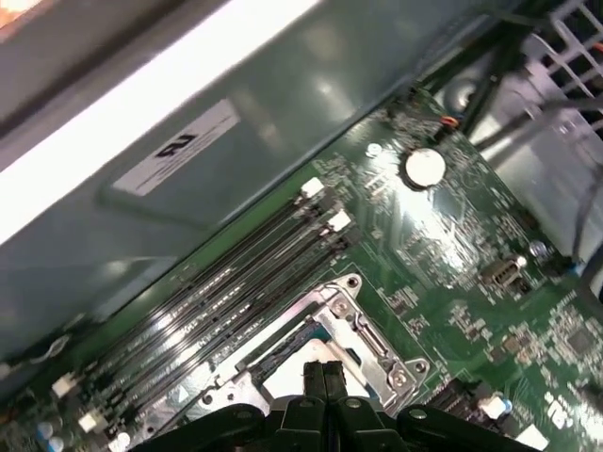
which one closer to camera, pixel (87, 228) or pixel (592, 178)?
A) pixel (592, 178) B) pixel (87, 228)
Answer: B
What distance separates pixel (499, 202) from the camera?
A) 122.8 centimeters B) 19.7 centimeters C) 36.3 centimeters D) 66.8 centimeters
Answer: B
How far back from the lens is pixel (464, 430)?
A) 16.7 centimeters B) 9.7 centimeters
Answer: B
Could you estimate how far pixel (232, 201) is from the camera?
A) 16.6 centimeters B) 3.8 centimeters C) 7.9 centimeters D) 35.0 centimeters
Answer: A
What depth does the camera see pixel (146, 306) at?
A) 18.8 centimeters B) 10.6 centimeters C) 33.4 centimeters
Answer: A
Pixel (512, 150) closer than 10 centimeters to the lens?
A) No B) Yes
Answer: A
